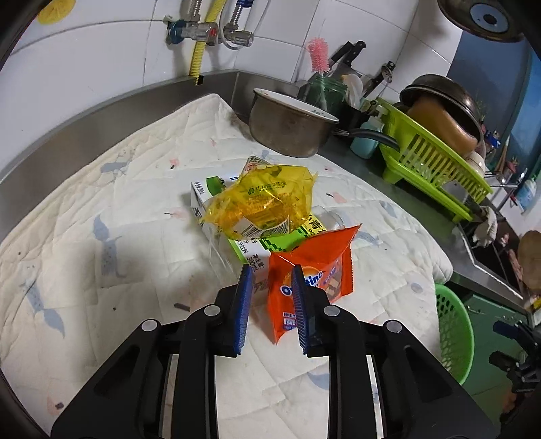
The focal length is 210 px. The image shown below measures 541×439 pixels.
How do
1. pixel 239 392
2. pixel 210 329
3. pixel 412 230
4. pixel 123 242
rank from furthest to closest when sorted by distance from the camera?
pixel 412 230 > pixel 123 242 > pixel 239 392 > pixel 210 329

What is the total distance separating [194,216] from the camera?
0.23m

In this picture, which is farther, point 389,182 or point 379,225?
point 389,182

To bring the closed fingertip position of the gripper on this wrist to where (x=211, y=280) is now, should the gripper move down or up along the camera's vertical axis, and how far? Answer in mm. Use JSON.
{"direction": "down", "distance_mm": 24}

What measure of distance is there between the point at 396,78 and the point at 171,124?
0.71 metres

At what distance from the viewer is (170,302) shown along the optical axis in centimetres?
15.6

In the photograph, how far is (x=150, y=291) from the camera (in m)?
0.16

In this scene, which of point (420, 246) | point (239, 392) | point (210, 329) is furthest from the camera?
point (420, 246)

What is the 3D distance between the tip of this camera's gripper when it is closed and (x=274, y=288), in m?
0.02

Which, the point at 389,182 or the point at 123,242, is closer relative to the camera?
the point at 123,242

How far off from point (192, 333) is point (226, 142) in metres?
0.36

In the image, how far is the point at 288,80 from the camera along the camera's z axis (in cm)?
45.4

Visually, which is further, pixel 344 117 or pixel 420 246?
pixel 344 117

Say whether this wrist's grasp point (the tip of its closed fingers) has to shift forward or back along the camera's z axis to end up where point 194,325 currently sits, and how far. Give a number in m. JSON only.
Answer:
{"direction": "back", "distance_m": 0.064}

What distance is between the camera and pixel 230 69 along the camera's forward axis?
0.43 m

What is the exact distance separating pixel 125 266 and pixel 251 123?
340 millimetres

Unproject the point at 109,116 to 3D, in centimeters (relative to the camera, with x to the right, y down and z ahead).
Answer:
(-19.2, -12.0, 16.7)

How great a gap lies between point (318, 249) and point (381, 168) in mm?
495

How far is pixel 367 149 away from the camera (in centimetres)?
51.4

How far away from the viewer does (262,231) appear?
0.15m

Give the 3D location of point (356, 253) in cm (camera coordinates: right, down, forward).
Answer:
(11.2, 4.6, 25.8)

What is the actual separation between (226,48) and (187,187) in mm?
373

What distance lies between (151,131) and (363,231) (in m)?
0.35

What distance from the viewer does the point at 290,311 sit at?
14.9 centimetres

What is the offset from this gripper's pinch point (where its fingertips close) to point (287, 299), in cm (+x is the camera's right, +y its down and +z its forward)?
(1.1, 2.4, 1.3)

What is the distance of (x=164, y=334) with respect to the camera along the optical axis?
66 millimetres

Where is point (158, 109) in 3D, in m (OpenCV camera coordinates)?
(-0.173, -0.165, 0.250)
